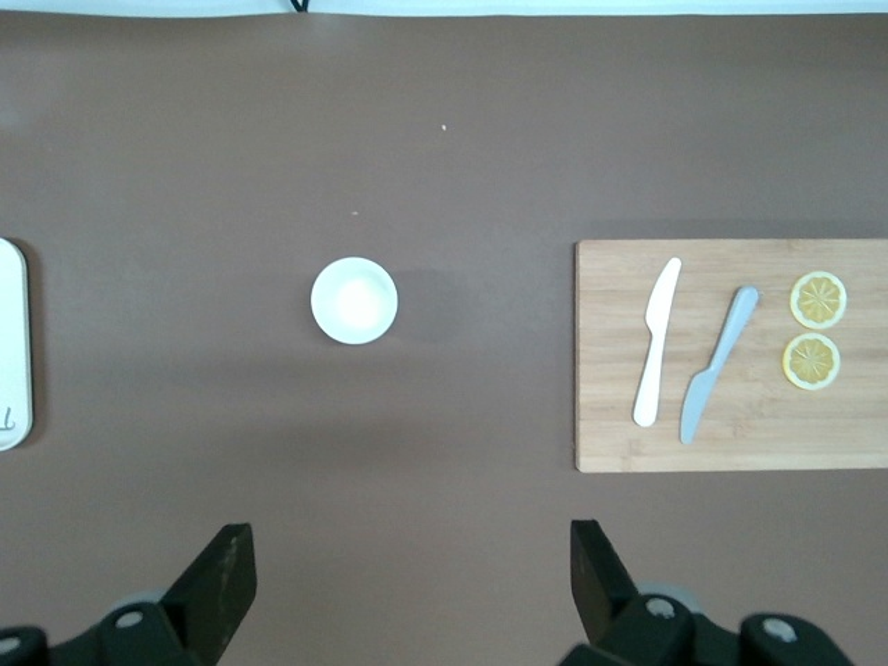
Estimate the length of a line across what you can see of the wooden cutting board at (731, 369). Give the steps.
Real size ≈ 23.5 cm
Edge pixels: (731, 240), (732, 468)
Size in pixels = √((732 - 731)² + (468 - 240)²) = 228 px
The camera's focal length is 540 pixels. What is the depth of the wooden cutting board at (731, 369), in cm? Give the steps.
Distance = focal length · real size / size in pixels = 540 · 23.5 / 228 = 55.7 cm
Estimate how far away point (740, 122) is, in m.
0.55
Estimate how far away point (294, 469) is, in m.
0.56
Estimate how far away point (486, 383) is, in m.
0.56
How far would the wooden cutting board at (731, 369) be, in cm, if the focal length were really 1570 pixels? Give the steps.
Distance = focal length · real size / size in pixels = 1570 · 23.5 / 228 = 161.8 cm
